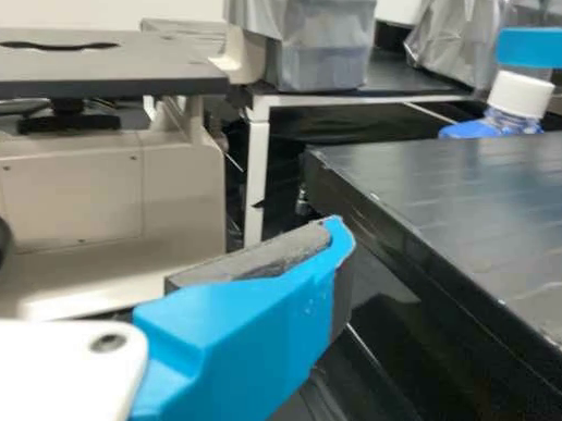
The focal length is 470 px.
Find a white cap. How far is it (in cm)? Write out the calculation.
Pixel: (520, 95)
Edge pixels: (514, 114), (525, 76)
Size in the image = √((525 − 514)² + (114 − 76)²) = 40 px
Actual size ≈ 3.1 cm
Distance = focal length × actual size / size in the image = 470 × 3.1 / 40 = 36.4 cm
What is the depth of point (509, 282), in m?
0.160
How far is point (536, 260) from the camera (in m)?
0.175
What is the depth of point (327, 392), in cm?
29.4
